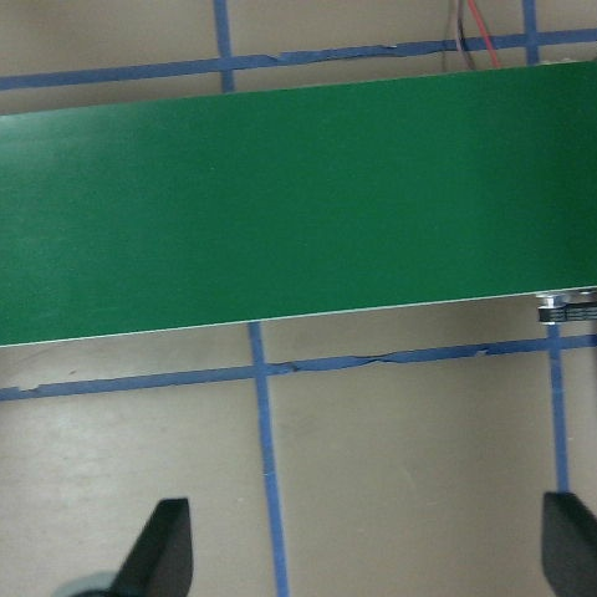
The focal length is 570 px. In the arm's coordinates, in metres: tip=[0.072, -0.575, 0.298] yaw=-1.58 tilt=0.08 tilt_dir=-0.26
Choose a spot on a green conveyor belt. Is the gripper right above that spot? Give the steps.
Green conveyor belt: at (77, 223)
Going straight down, the gripper lands at: (329, 366)
Error right in the image: about -0.163 m
Error up in the image: about 0.107 m
Image right, in the arm's axes = (cos(yaw), sin(yaw)) = (cos(-1.58), sin(-1.58)) = (-0.009, -1.000)
Image up, in the arm's axes = (-sin(yaw), cos(yaw)) = (1.000, -0.009)
Move = error right * image right + error up * image up = -0.163 * (-0.009, -1.000) + 0.107 * (1.000, -0.009) = (0.108, 0.162) m
New position = tip + move = (0.072, -0.575) + (0.108, 0.162) = (0.180, -0.413) m
Length of the move = sqrt(0.108^2 + 0.162^2) = 0.195 m
Lined up (within 0.02 m)? 0.195 >= 0.02, so no
